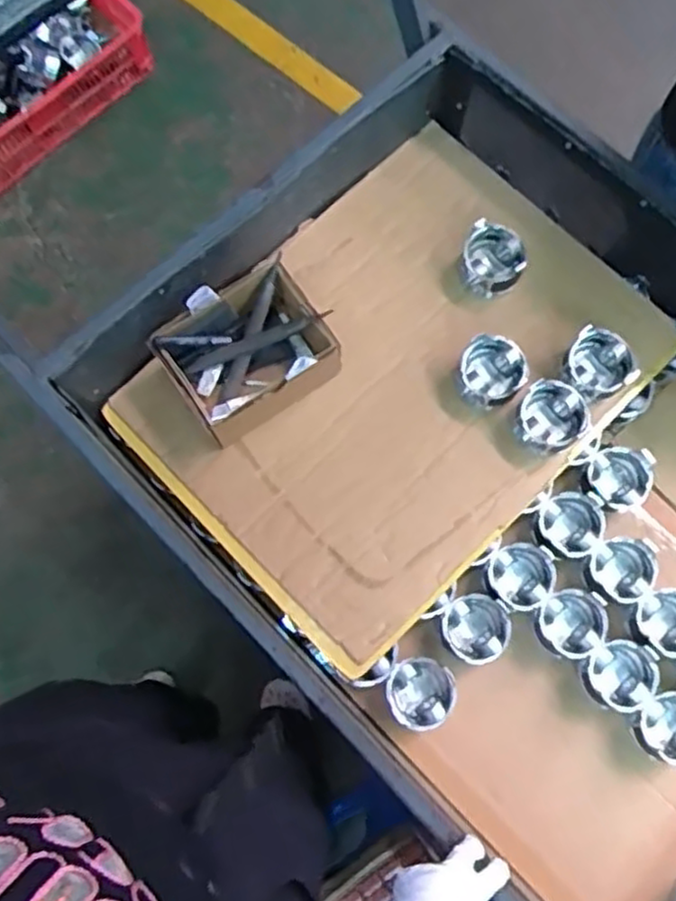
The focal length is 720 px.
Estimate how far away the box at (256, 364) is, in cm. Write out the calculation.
Edges: (187, 406), (332, 310)
Real size ≈ 22.7 cm
Apparent size = √((332 − 187)² + (406 − 310)²) = 174 px
Depth = focal length × real size ÷ apparent size = 720 × 22.7 ÷ 174 = 93.9 cm
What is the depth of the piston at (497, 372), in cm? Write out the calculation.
Edges: (488, 334), (488, 409)
Real size ≈ 10.1 cm
Apparent size = 409 − 334 = 75 px
Depth = focal length × real size ÷ apparent size = 720 × 10.1 ÷ 75 = 97.0 cm
